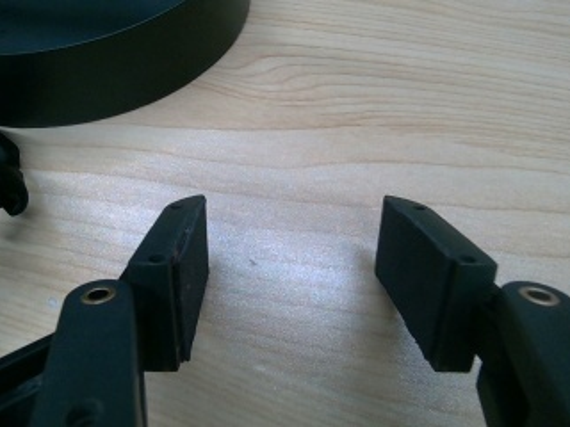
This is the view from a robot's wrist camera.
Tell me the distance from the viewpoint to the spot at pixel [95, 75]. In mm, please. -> 117 mm
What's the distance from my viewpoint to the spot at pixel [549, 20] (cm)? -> 17.3 cm
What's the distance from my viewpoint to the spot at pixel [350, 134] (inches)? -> 5.3 in
